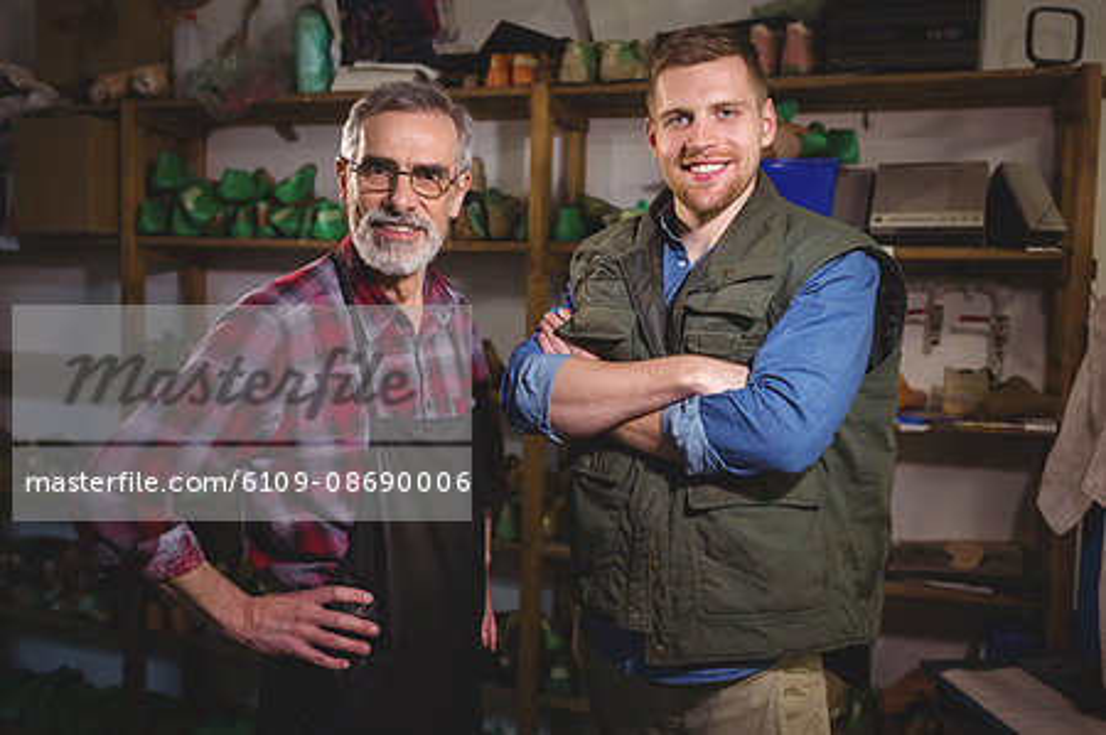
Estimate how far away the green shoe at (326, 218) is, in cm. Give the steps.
Edge pixels: (328, 200), (328, 240)
Actual size parallel to the image plane: about 13.9 cm
Size in the image = 240 - 200 = 40 px
Focal length: about 880 px
Depth = focal length * actual size / size in the image = 880 * 13.9 / 40 = 305.8 cm
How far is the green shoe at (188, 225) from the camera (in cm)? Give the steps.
Edge pixels: (171, 229), (203, 229)
Actual size parallel to the image plane: about 12.0 cm
Size in the image = 203 - 171 = 32 px
Depth = focal length * actual size / size in the image = 880 * 12.0 / 32 = 330.0 cm
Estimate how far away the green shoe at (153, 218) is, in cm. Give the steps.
Edge pixels: (153, 197), (153, 235)
Actual size parallel to the image plane: about 14.5 cm
Size in the image = 235 - 197 = 38 px
Depth = focal length * actual size / size in the image = 880 * 14.5 / 38 = 335.8 cm
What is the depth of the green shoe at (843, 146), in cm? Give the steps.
Edge pixels: (843, 127), (843, 165)
Actual size parallel to the image plane: about 11.2 cm
Size in the image = 165 - 127 = 38 px
Depth = focal length * actual size / size in the image = 880 * 11.2 / 38 = 259.4 cm
